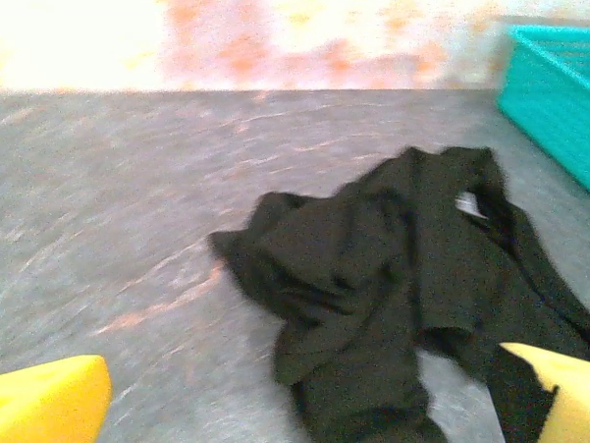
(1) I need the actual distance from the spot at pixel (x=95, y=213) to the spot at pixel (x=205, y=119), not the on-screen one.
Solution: Just about 177 mm.
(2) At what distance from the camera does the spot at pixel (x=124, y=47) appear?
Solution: Somewhere near 446 mm.
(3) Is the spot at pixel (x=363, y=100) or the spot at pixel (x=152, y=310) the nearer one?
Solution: The nearer one is the spot at pixel (x=152, y=310).
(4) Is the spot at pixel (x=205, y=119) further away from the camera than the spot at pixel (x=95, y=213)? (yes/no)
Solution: yes
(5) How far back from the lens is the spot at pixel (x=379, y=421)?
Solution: The camera is 217 mm from the spot at pixel (x=379, y=421).
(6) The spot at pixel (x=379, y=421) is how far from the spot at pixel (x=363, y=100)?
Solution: approx 431 mm
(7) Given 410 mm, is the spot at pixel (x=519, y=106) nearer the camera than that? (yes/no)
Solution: no
